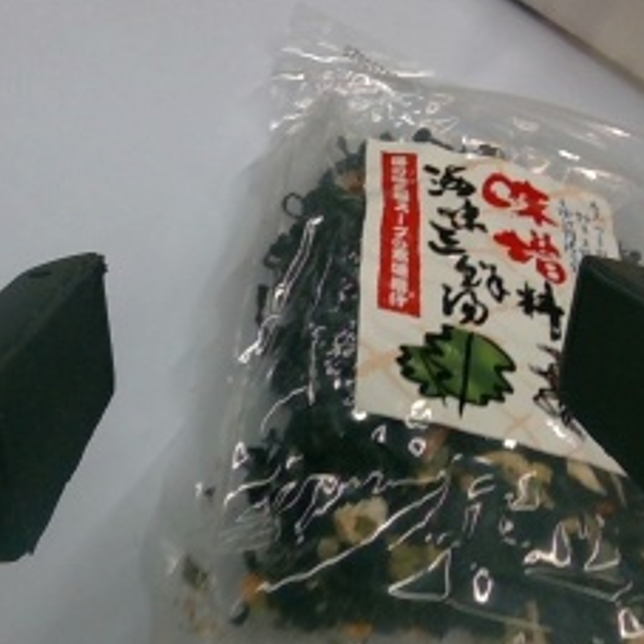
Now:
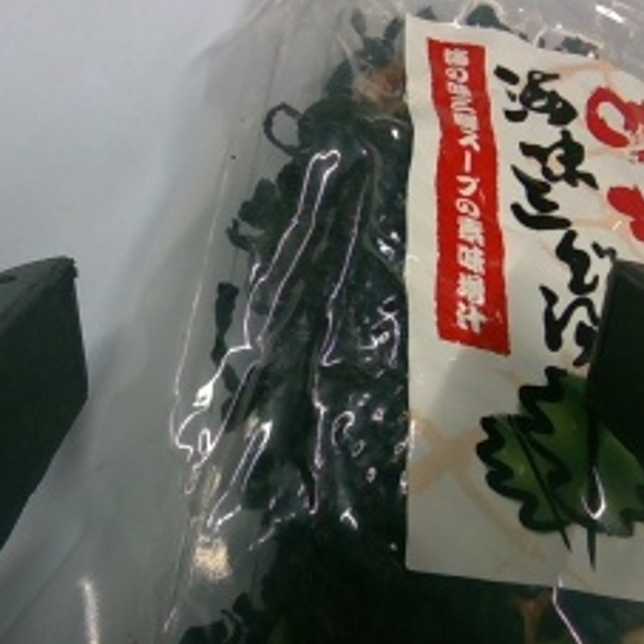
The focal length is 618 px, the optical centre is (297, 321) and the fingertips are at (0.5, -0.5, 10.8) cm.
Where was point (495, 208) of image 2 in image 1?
[417, 243]
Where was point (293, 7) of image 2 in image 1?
[299, 138]
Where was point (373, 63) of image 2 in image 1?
[346, 167]
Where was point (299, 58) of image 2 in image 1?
[302, 167]
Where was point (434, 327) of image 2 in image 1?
[375, 303]
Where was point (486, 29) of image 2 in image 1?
[422, 143]
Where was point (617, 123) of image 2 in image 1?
[504, 194]
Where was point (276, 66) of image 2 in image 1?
[289, 172]
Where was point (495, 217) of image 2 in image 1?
[416, 248]
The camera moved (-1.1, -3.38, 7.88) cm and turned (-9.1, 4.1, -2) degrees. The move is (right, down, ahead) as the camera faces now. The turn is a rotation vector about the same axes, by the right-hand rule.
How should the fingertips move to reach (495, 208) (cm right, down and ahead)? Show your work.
In image 1: (417, 243)
Lens distortion: small
Without the rotation = (417, 243) rotated by (9.1, -4.1, 2) degrees = (379, 145)
Shift in x = 379 - 495 = -116 px
Pixels from centre = 379 - 297 = 82 px
Depth = (focal length × move right - pixels from centre × move ahead) / shift = (618 × (-1.1) - 82 × 7.88) / (-116) = (-679.8 - 646.16) / (-116) = -1325.96 / (-116) = 11.4 cm
Right of the camera = (x - centre x) × depth / focal length = (495 - 297) × 11.4 / 618 = 3.7 cm
Down from the camera = (y - centre y) × depth / focal length = (208 - 321) × 11.4 / 618 = -2.1 cm
From the fingertips = (right, down, depth) - fingertips = (3.7, -2.1, 11.4) - (0.5, -0.5, 10.8) = (3.2, -1.6, 0.6) cm
If I closed now, would that point be between the fingertips? maybe
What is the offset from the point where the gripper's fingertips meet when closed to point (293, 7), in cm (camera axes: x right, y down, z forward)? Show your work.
In image 1: (299, 138)
Lens distortion: small
Without the rotation = (299, 138) rotated by (9.1, -4.1, 2) degrees = (262, 24)
Shift in x = 262 - 293 = -31 px
Pixels from centre = 262 - 297 = -35 px
Depth = (focal length × move right - pixels from centre × move ahead) / shift = (618 × (-1.1) - (-35) × 7.88) / (-31) = (-679.8 - (-275.8)) / (-31) = -404 / (-31) = 13.0 cm
Right of the camera = (x - centre x) × depth / focal length = (293 - 297) × 13.0 / 618 = -0.1 cm
Down from the camera = (y - centre y) × depth / focal length = (7 - 321) × 13.0 / 618 = -6.6 cm
From the fingertips = (right, down, depth) - fingertips = (-0.1, -6.6, 13.0) - (0.5, -0.5, 10.8) = (-0.6, -6.1, 2.2) cm
If I closed now, would that point be between the fingertips? no
